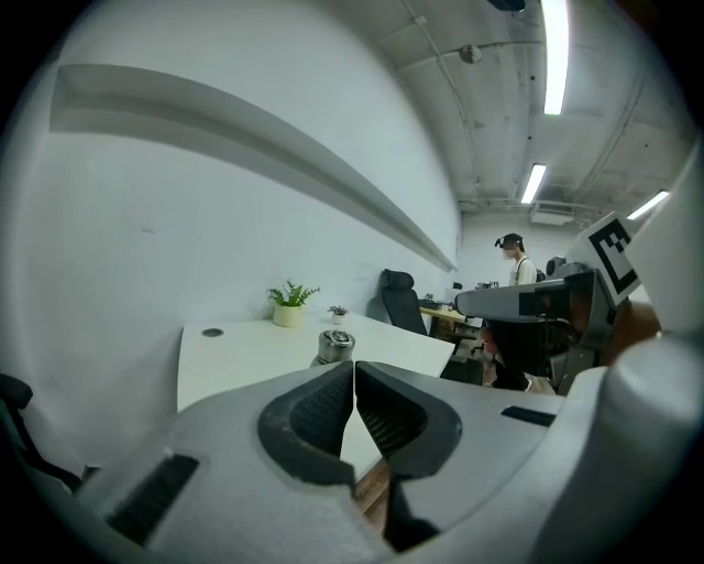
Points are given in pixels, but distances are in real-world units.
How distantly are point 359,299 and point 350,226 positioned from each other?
468 mm

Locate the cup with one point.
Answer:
[333, 346]

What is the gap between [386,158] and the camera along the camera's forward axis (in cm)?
86.3

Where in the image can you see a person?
[515, 255]

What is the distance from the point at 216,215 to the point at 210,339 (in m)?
0.395

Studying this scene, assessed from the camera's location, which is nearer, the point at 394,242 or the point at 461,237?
the point at 394,242

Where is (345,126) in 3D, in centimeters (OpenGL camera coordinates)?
(-2.6, 70.7, -59.5)

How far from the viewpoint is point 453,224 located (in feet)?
9.188

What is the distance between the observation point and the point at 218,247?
46.6 centimetres

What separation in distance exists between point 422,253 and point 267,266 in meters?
1.840

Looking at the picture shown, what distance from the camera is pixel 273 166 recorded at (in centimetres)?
55.2

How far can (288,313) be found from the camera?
1.939 feet

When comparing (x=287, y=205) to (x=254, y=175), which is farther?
(x=287, y=205)

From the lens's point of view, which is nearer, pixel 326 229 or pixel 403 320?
pixel 326 229

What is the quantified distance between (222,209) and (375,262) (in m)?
0.958

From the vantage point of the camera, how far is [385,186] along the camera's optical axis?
0.883 m

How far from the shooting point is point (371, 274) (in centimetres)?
115.9

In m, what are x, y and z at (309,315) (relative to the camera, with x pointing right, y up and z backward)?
(-0.204, -0.169, -0.785)

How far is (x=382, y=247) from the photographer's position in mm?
1227
